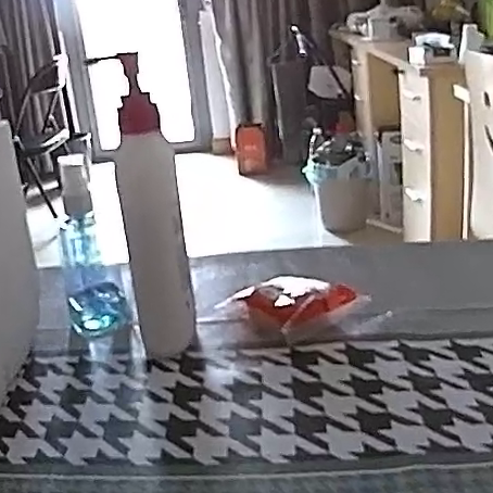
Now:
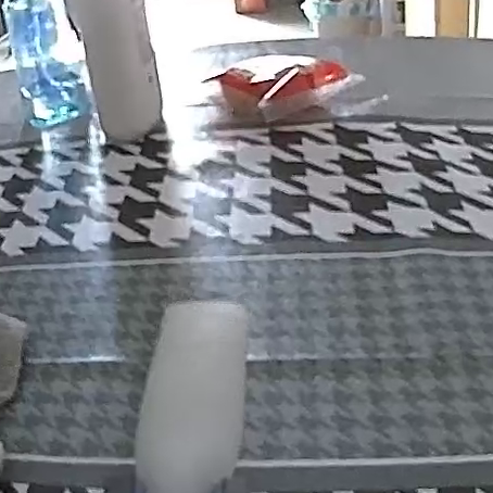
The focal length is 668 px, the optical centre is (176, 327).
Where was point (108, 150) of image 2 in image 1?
[150, 365]
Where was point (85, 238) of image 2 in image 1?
[138, 453]
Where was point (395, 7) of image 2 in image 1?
[393, 169]
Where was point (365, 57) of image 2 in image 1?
[372, 270]
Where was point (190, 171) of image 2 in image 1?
[224, 391]
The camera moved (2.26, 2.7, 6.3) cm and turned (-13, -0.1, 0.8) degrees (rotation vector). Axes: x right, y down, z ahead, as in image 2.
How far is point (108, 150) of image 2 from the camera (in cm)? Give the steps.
Same point in image 1: (150, 365)
Lens distortion: too large to triangulate
Depth ≈ 37.2 cm
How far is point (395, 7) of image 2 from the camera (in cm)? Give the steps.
Same point in image 1: (393, 169)
Lens distortion: too large to triangulate
Depth ≈ 220.9 cm
